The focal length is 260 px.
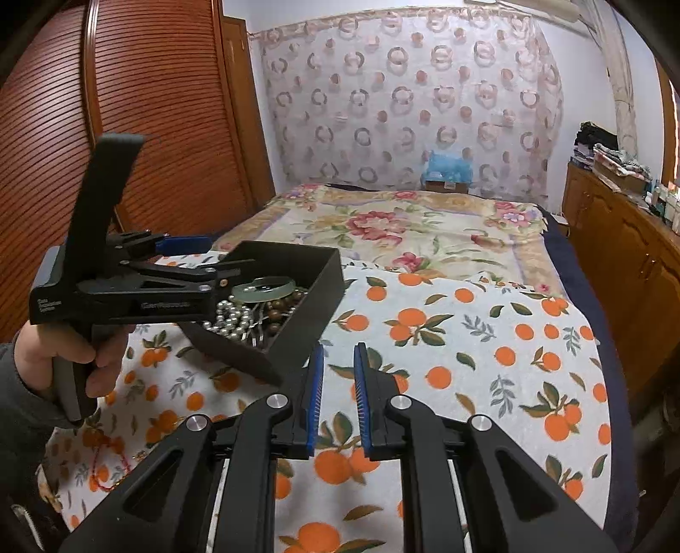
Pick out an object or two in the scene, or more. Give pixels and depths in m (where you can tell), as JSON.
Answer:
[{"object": "bangle", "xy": [264, 289]}, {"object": "cloth", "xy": [467, 340], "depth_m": 0.212}, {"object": "thin red string", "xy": [108, 463]}, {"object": "box", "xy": [306, 314], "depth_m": 0.209}, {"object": "pearls", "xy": [233, 319], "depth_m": 0.251}]

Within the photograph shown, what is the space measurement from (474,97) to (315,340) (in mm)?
1972

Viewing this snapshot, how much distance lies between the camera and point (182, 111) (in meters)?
0.765

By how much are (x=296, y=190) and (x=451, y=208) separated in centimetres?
82.9

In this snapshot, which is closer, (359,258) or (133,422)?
(133,422)

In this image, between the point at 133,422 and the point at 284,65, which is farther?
the point at 284,65

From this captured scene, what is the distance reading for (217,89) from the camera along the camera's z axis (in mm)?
889

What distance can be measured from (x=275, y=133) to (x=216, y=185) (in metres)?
1.245

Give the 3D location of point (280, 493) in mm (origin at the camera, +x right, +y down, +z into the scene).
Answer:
(-40, 141, 135)

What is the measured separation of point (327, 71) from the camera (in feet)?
4.903

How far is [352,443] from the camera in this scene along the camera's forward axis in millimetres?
162

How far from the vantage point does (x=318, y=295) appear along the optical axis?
8.78 inches

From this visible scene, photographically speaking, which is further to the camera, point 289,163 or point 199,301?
point 289,163

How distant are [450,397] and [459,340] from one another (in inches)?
2.34

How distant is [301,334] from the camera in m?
0.206

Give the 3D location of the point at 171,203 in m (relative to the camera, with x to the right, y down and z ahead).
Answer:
(-0.675, -0.335, 0.860)

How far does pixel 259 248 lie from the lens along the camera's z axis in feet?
0.945

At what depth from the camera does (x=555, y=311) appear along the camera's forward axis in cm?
21.2
